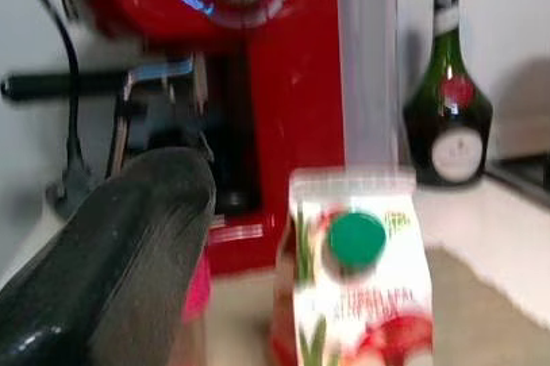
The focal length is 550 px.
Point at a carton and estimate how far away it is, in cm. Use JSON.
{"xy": [357, 312], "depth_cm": 26.4}
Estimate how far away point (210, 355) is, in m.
0.324
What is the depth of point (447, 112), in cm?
59.3
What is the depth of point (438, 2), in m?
0.603
